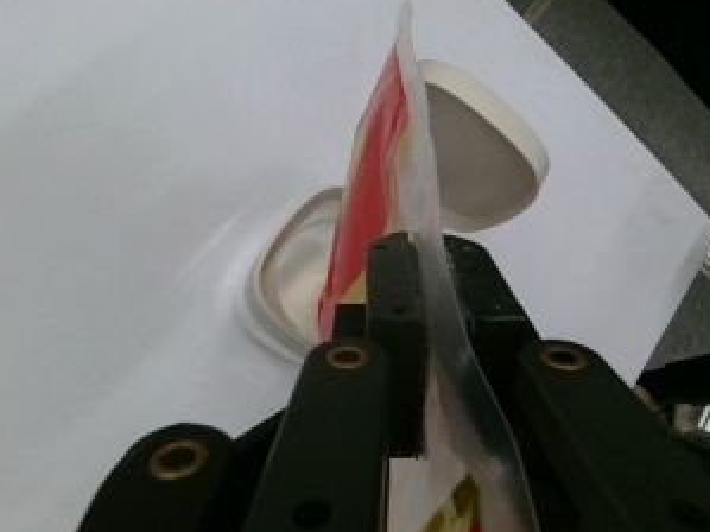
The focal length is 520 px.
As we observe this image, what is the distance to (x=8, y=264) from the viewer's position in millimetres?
285

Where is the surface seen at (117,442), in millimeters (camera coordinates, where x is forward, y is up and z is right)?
(285, -97, -130)

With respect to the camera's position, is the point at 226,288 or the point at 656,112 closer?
the point at 226,288

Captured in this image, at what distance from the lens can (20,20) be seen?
1.017 feet

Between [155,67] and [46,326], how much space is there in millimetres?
169

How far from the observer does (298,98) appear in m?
0.352

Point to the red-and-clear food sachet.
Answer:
(397, 188)

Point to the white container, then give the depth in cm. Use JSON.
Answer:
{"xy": [295, 271], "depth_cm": 33.1}

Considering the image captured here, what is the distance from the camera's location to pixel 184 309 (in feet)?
1.008

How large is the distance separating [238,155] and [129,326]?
12.4 cm

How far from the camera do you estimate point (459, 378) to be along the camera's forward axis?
0.084 m

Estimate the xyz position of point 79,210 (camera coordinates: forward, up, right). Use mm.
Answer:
(300, 32, -158)

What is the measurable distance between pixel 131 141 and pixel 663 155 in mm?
1368

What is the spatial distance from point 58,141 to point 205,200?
0.289 feet

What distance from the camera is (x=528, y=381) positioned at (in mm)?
70

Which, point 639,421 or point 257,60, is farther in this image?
point 257,60

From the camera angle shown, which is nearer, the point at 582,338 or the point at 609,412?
the point at 609,412

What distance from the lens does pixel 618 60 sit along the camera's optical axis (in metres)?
1.290

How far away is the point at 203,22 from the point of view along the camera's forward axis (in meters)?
0.342
